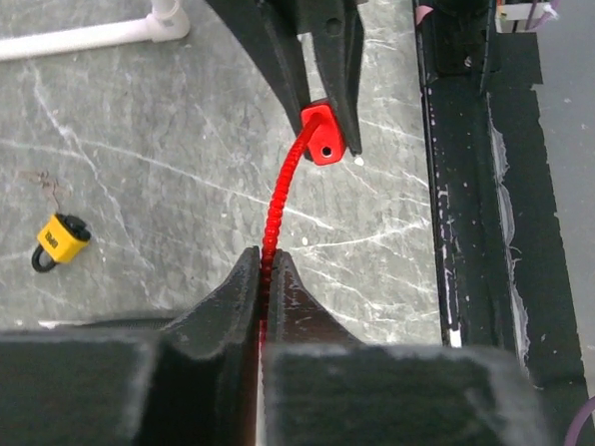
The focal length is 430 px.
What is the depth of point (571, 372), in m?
0.397
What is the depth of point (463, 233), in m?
0.443
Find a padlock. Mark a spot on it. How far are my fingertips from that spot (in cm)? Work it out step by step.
Where the fingertips would meet: at (270, 259), depth ≈ 14.9 cm
Padlock: at (64, 233), depth ≈ 46.6 cm
Forward = object depth - fingertip depth = 46.6 - 14.9 = 31.7 cm
Right of the fingertips ≈ -23.7 cm
Down from the fingertips ≈ 0.9 cm
Distance = √(forward² + right² + down²) = √(31.7² + (-23.7)² + 0.9²) = 39.6 cm
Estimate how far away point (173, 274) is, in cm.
47.1
